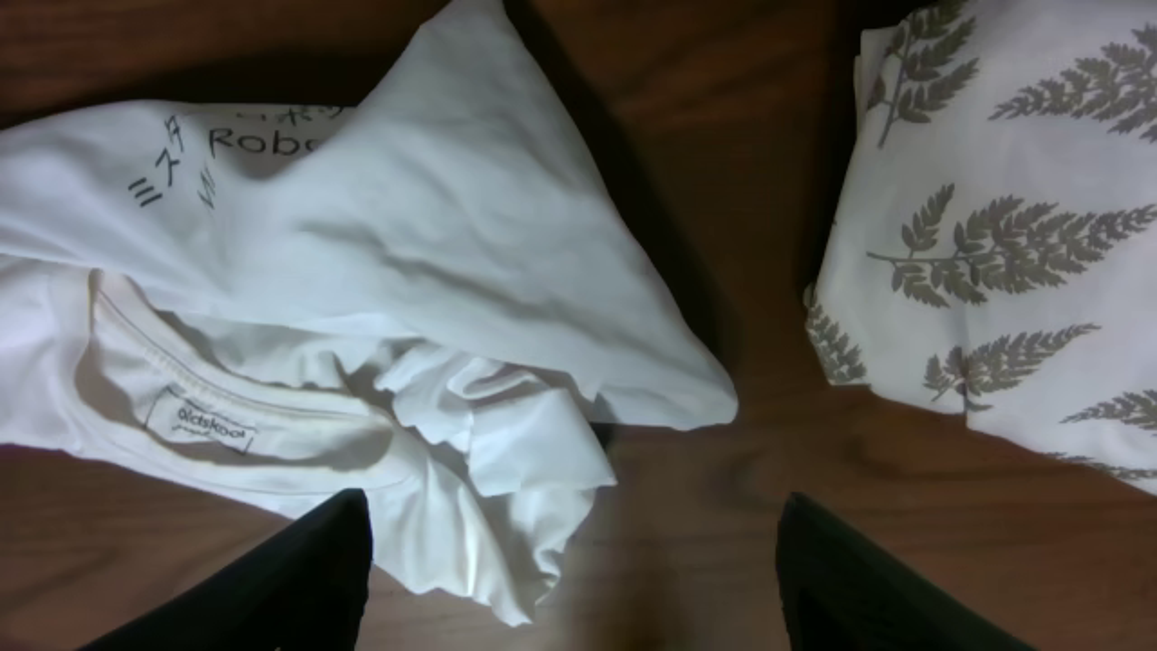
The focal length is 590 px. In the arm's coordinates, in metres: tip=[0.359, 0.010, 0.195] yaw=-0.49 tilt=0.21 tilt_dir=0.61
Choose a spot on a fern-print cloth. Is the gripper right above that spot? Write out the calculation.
Fern-print cloth: at (1013, 217)
Going straight down, the gripper lands at: (538, 309)
Gap right in the picture ≈ 0.187 m
Gap up in the picture ≈ 0.043 m
Picture right, in the arm's axes = (cos(yaw), sin(yaw)) = (cos(-0.49), sin(-0.49)) = (0.882, -0.471)
Picture up, in the arm's axes = (-sin(yaw), cos(yaw)) = (0.471, 0.882)
Move = gap right · picture right + gap up · picture up = 0.187 · (0.882, -0.471) + 0.043 · (0.471, 0.882) = (0.185, -0.050) m
Goal = tip + move = (0.359, 0.010) + (0.185, -0.050) = (0.544, -0.040) m
Distance to move = √(0.185² + (-0.050)²) = 0.192 m
Lined up (within 0.02 m)? 0.192 ≥ 0.02, so no
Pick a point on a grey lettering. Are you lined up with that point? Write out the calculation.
Grey lettering: at (219, 152)
Going straight down, the gripper lands at: (538, 309)
Gap right in the picture ≈ -0.129 m
Gap up in the picture ≈ 0.066 m
Picture right, in the arm's axes = (cos(yaw), sin(yaw)) = (cos(-0.49), sin(-0.49)) = (0.882, -0.471)
Picture up, in the arm's axes = (-sin(yaw), cos(yaw)) = (0.471, 0.882)
Move = gap right · picture right + gap up · picture up = -0.129 · (0.882, -0.471) + 0.066 · (0.471, 0.882) = (-0.083, 0.119) m
Goal = tip + move = (0.359, 0.010) + (-0.083, 0.119) = (0.276, 0.129) m
Distance to move = √((-0.083)² + 0.119²) = 0.145 m
Lined up (within 0.02 m)? 0.145 ≥ 0.02, so no
